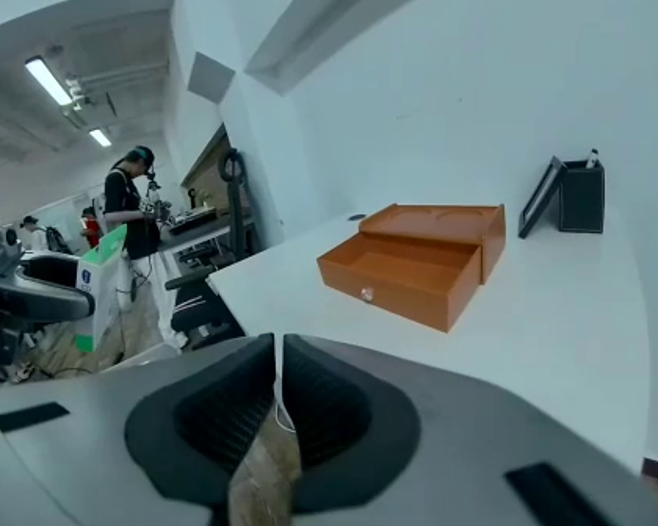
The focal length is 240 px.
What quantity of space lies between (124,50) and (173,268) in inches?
122.65

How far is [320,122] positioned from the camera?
37.06 inches

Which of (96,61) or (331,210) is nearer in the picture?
(331,210)

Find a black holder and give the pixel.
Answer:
(571,194)

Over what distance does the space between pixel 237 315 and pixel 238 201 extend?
959mm

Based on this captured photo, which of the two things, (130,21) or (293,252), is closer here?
(293,252)

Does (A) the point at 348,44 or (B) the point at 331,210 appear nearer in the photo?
(A) the point at 348,44

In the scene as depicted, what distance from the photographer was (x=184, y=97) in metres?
2.03

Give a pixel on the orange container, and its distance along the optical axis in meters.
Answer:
(419,260), 0.450 meters

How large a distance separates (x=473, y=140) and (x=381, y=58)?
15.30 inches

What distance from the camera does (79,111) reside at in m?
1.91

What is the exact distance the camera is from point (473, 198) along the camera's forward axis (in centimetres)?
63.6

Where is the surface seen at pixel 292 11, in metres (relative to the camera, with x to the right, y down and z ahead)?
(-0.079, -0.874, 0.547)

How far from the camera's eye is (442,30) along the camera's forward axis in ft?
1.44

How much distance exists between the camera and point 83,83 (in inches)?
57.55

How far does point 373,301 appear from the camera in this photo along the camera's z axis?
1.269 feet

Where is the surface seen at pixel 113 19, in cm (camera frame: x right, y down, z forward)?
(-219.7, -257.0, 100.7)

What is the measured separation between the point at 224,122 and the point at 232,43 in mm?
521

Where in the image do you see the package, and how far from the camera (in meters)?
(99, 304), 0.155 meters

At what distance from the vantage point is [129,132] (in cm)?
346.5
